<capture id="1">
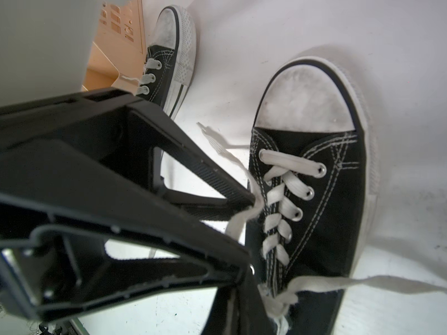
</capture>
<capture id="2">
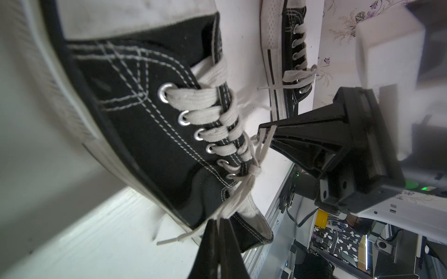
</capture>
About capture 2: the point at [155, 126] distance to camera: 0.08 metres
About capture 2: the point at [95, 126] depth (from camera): 0.06 metres
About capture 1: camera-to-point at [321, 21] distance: 0.15 metres
